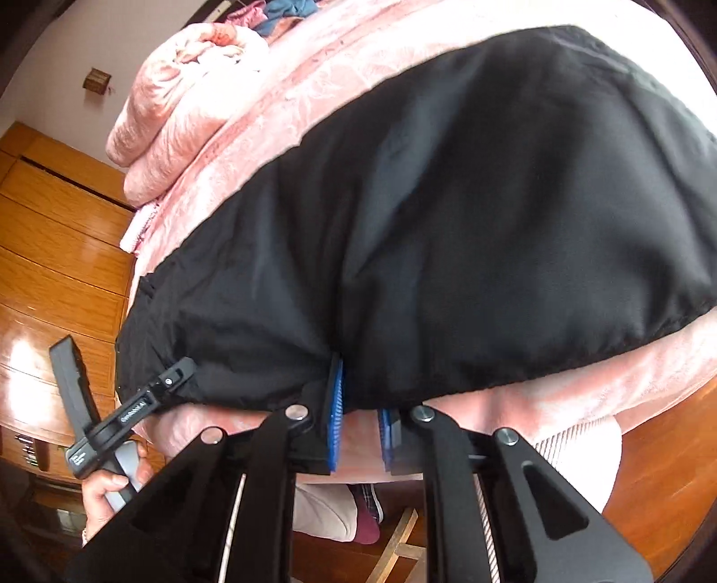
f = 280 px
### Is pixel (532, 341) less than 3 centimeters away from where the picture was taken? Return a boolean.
false

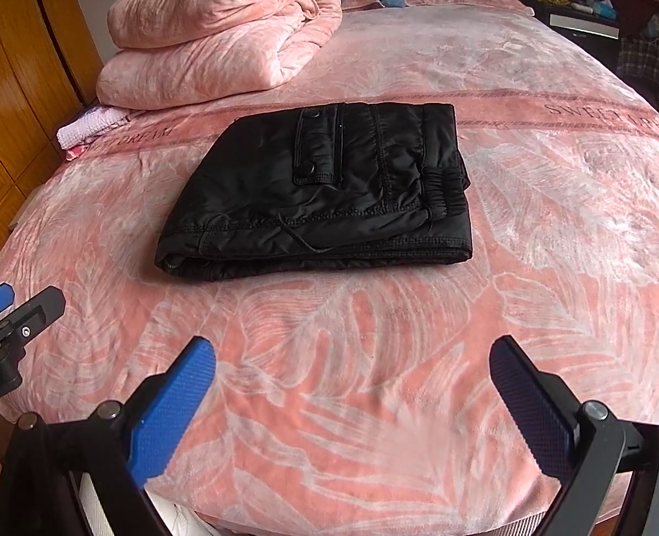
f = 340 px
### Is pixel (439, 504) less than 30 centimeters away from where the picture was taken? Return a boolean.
true

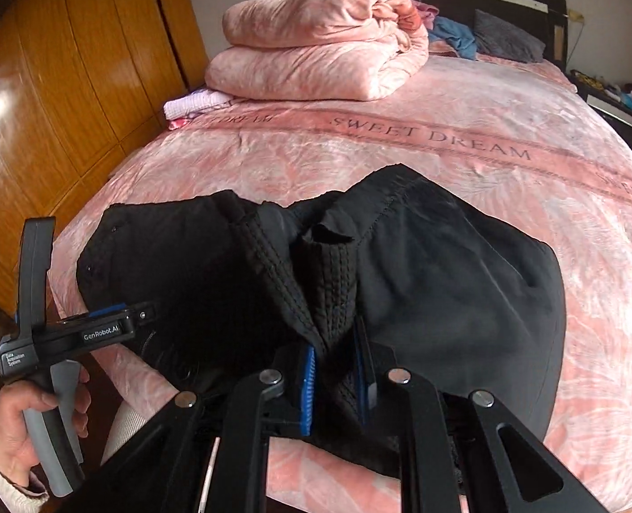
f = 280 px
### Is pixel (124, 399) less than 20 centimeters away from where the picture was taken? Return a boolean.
false

